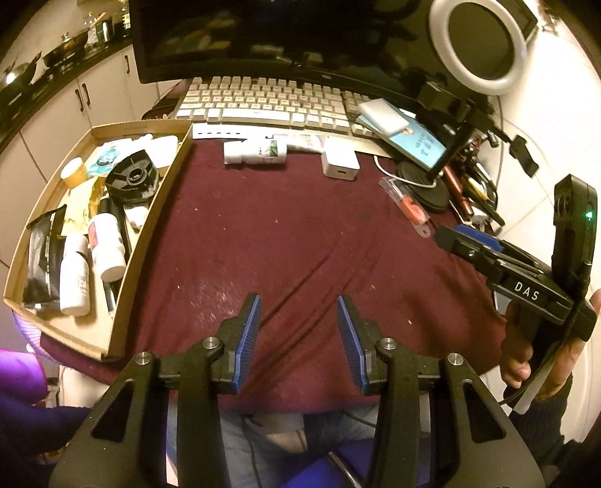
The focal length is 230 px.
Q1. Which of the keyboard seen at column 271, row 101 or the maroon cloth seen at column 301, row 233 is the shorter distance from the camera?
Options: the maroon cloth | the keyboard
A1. the maroon cloth

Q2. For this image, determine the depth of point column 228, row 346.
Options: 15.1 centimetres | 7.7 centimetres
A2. 7.7 centimetres

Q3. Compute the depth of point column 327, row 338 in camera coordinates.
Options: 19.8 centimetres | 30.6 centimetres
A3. 19.8 centimetres

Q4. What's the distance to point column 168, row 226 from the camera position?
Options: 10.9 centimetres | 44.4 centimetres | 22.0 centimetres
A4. 22.0 centimetres

